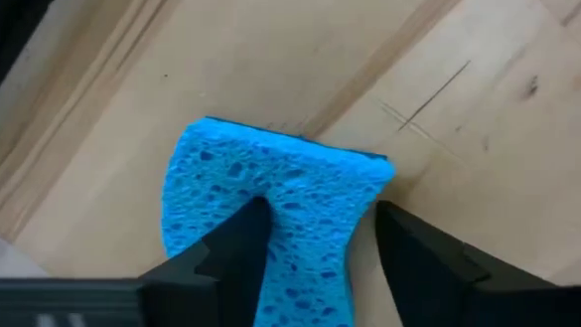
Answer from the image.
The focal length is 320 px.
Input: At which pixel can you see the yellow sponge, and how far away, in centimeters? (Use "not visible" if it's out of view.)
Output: not visible
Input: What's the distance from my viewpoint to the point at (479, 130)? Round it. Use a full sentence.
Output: The point at (479, 130) lies at roughly 9 centimetres from the camera.
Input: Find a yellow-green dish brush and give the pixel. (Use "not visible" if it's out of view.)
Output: not visible
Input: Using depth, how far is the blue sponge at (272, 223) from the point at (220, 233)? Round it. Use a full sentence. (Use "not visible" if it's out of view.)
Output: The Euclidean distance from the blue sponge at (272, 223) to the point at (220, 233) measures 2 centimetres.
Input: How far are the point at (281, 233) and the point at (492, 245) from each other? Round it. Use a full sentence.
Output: From the point at (281, 233) to the point at (492, 245) it is 6 centimetres.
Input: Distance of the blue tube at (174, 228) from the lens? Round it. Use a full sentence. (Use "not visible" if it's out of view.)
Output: not visible
